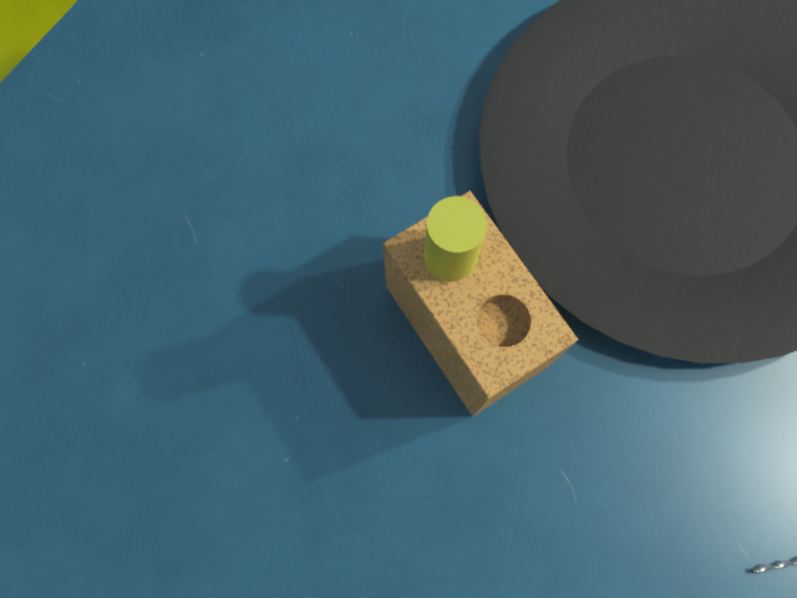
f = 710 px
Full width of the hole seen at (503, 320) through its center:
0.02 meters
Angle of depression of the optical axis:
74°
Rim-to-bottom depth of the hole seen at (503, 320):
0.01 meters
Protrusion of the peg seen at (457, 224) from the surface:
0.04 meters
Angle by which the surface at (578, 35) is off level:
13°
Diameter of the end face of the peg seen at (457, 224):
0.02 meters
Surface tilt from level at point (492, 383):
0°
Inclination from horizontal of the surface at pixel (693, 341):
13°
